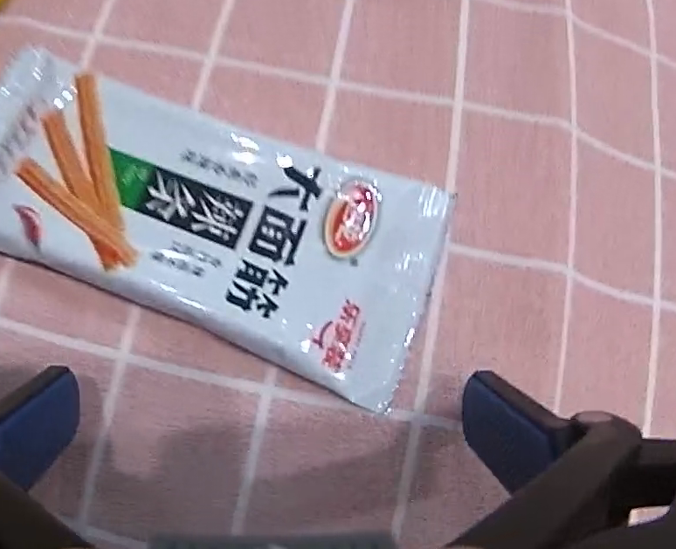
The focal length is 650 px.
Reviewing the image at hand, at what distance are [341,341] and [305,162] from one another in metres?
0.05

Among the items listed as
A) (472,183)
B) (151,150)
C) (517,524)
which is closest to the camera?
(517,524)

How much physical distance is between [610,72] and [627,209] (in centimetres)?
5.2

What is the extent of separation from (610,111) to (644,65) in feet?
0.10

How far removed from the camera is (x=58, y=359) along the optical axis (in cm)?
16.0

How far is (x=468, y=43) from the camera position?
0.20 metres

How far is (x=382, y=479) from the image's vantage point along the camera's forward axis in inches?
6.43

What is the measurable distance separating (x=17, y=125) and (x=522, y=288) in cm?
15.3

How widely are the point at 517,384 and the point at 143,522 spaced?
10.6cm

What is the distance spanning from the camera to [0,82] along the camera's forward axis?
0.17m

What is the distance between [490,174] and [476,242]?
2.3 cm

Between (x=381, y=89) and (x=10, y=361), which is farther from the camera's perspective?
(x=381, y=89)

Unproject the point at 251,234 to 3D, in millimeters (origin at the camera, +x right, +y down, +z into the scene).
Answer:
(-22, -10, 169)

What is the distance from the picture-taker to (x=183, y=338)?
167 mm

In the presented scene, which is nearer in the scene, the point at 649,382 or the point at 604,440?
the point at 604,440

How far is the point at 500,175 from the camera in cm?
19.3

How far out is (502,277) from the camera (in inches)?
7.22

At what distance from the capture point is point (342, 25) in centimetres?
20.1

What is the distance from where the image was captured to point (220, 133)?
0.572 ft

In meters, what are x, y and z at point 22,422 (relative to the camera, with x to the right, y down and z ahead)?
(-0.053, 0.026, 0.101)

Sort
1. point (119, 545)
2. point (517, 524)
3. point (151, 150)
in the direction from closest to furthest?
point (517, 524) < point (119, 545) < point (151, 150)

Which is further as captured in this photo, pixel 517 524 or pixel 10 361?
pixel 10 361

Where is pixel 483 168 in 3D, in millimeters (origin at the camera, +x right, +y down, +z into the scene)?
(44, -31, 192)
